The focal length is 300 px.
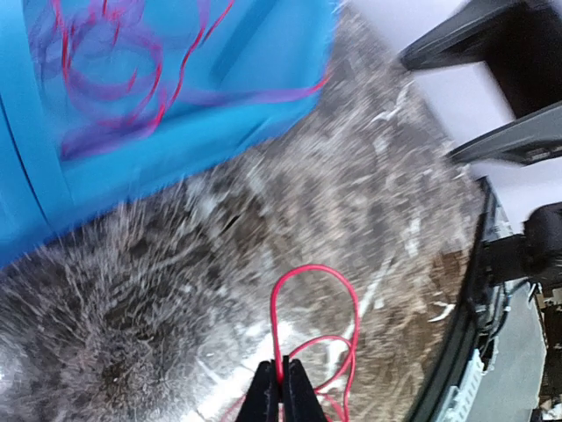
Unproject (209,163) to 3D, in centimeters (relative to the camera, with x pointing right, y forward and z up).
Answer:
(-3.5, 16.2, 2.7)

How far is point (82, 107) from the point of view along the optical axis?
151mm

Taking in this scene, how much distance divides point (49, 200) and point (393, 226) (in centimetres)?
26.6

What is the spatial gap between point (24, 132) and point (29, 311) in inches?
3.89

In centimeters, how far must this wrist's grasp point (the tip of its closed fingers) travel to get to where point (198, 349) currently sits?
7.6

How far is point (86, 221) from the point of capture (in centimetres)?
14.0

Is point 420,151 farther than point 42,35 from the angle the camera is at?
Yes

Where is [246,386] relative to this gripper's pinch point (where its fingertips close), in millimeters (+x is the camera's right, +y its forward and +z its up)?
(-18, 64, -48)

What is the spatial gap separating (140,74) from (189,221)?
0.109 metres

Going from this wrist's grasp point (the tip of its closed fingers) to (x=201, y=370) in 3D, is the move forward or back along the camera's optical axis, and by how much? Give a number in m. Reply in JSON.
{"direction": "forward", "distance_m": 0.055}

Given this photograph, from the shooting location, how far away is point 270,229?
198mm

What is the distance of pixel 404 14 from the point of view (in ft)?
1.403

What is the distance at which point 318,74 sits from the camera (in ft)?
0.504

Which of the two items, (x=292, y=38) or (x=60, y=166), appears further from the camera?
(x=292, y=38)

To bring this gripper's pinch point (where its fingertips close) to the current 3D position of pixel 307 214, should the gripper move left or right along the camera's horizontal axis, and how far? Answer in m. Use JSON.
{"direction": "right", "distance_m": 0.022}

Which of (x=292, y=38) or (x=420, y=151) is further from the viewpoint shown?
(x=420, y=151)

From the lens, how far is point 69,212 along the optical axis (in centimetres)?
9.7

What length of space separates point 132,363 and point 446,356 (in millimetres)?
301

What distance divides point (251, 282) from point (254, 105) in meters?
0.103

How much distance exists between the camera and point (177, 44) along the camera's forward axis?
20.1cm

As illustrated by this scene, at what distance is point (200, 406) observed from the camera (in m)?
0.140

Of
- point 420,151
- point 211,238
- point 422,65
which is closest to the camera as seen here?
point 422,65

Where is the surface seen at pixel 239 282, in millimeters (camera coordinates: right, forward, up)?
(-20, 176, -42)

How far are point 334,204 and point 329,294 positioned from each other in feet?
0.232

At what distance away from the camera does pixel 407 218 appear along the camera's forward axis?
28.6 centimetres

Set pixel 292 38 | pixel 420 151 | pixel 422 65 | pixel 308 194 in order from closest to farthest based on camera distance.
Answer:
pixel 422 65 < pixel 292 38 < pixel 308 194 < pixel 420 151

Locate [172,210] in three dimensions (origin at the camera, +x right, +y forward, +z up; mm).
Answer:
(-58, 168, 1)
